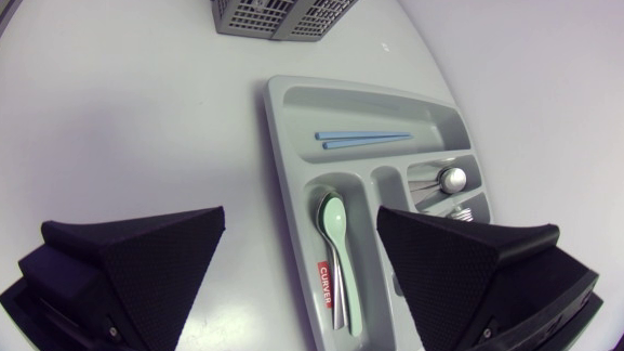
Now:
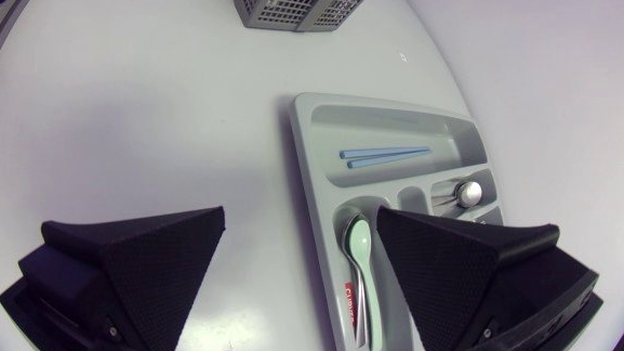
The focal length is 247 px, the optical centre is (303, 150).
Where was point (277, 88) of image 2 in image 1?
[254, 73]
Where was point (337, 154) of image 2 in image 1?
[312, 135]
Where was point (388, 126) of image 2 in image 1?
[366, 110]
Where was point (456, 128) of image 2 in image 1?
[439, 115]
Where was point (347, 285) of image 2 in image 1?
[322, 264]
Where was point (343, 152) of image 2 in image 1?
[318, 133]
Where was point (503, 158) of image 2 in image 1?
[488, 146]
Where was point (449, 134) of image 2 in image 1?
[431, 121]
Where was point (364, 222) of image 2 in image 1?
[338, 200]
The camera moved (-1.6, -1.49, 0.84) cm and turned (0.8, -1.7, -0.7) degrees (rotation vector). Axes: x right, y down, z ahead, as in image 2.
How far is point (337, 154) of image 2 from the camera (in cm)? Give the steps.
In image 1: (312, 135)
Lens distortion: small
Corrected for the turn = (312, 135) rotated by (-0.8, 1.7, 0.7) degrees = (320, 139)
Shift in x = 320 − 337 = -17 px
Pixels from centre = 320 − 303 = 17 px
Depth = (focal length × move right − pixels from centre × move ahead) ÷ shift = (247 × (-1.6) − 17 × 0.84) ÷ (-17) = (-395.2 − 14.28) ÷ (-17) = -409.48 ÷ (-17) = 24.1 cm
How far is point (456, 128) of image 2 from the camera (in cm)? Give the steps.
In image 1: (439, 115)
Lens distortion: too large to triangulate
Depth ≈ 35.8 cm
